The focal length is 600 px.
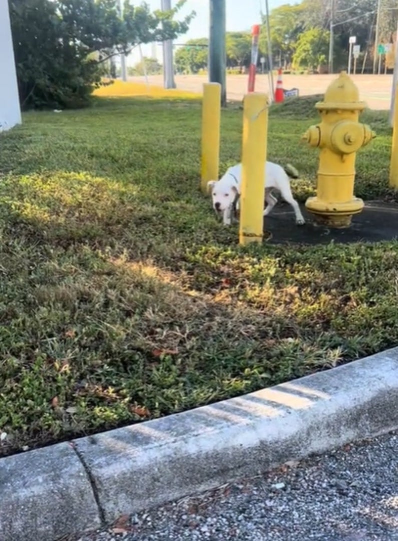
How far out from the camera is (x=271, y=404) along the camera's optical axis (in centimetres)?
205

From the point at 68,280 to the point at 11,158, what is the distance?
3889mm

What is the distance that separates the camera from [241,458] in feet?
6.31

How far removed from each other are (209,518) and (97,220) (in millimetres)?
2619

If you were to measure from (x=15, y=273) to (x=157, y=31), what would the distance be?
59.8ft

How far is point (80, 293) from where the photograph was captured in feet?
9.45

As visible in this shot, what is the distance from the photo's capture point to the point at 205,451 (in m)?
1.87

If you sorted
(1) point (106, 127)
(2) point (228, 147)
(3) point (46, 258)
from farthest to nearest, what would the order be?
(1) point (106, 127) > (2) point (228, 147) > (3) point (46, 258)

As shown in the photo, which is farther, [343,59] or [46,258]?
[343,59]

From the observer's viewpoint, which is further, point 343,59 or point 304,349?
point 343,59

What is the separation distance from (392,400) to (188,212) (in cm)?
252

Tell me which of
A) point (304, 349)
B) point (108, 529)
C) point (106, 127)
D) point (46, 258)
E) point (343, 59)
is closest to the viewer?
point (108, 529)

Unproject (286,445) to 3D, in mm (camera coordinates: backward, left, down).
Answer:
(-1991, -289, 579)

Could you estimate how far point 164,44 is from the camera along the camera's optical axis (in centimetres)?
2664

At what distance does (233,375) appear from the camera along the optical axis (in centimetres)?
230

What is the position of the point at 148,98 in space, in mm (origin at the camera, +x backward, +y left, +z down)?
(-21359, 1801, -6126)

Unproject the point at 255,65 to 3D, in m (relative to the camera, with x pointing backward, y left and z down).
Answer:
(-15.21, -1.44, -5.20)

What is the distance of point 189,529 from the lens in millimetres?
1714

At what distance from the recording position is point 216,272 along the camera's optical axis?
3.27 metres

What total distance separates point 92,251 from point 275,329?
1.35 meters

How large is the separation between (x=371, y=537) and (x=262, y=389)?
64cm

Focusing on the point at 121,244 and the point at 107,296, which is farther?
the point at 121,244

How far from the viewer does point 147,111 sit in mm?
15320
